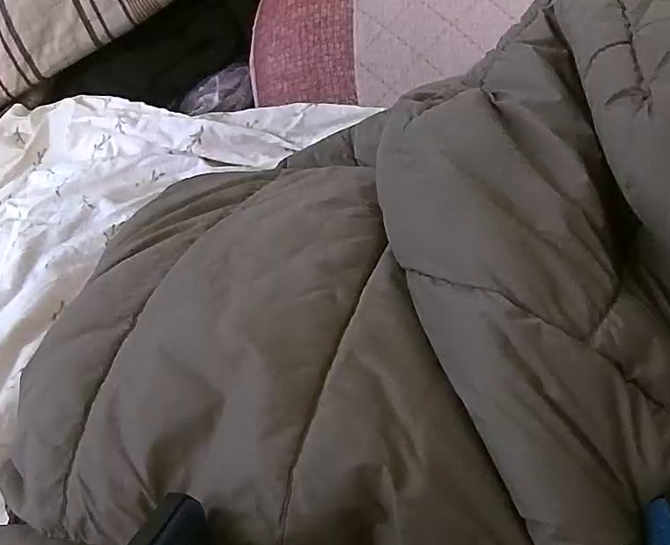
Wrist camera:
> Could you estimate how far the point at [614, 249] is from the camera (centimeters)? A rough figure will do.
Roughly 12 centimeters.
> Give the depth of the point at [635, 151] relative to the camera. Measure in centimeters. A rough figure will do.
Looks like 11 centimeters.
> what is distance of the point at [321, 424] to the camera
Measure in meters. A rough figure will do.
Around 0.11 meters.
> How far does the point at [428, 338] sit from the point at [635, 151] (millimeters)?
65 millimeters or so.
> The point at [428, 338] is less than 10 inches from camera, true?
Yes
